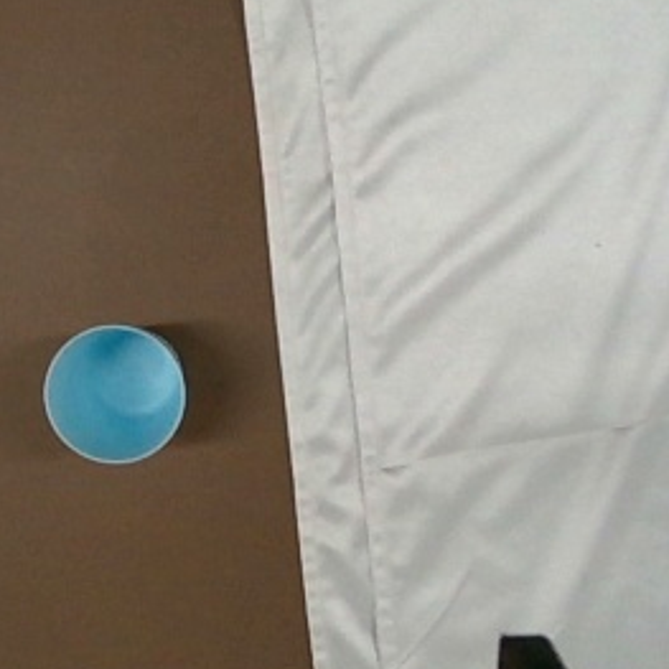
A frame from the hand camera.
A grasp on the blue cup requires a jaw opening of about 8.8 cm.
